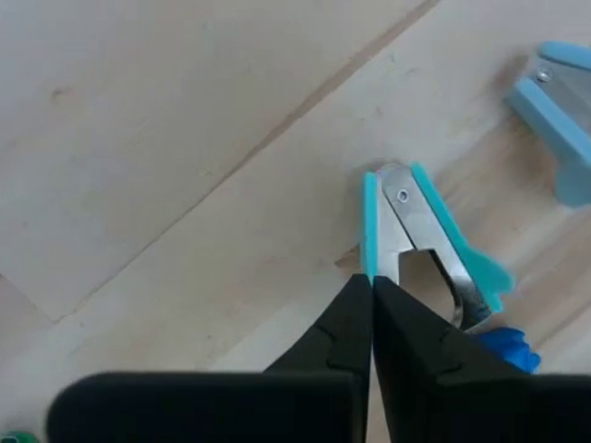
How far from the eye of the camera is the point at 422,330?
7.0cm

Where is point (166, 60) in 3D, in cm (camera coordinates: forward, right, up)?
(12.2, -3.8, 4.8)

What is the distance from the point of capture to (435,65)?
0.413ft

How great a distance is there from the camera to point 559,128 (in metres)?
0.114

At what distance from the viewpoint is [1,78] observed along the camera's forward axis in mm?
122

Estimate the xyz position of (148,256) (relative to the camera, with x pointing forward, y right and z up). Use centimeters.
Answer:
(13.1, -4.6, -1.1)

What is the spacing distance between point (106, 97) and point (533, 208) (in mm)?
144

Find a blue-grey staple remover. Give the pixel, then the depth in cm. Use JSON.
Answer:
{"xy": [590, 117], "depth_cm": 11.3}

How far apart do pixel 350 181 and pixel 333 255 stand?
0.083ft

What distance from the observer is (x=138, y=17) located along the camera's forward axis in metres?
0.120

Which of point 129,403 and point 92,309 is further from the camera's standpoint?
point 92,309

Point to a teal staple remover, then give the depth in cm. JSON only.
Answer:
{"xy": [432, 240], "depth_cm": 11.9}

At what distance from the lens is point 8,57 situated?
4.75 inches

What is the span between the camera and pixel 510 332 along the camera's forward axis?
0.135 metres

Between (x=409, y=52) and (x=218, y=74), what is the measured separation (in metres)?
0.060

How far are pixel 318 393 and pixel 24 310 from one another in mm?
130

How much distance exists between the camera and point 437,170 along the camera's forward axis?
131 mm

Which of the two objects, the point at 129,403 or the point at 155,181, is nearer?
the point at 129,403
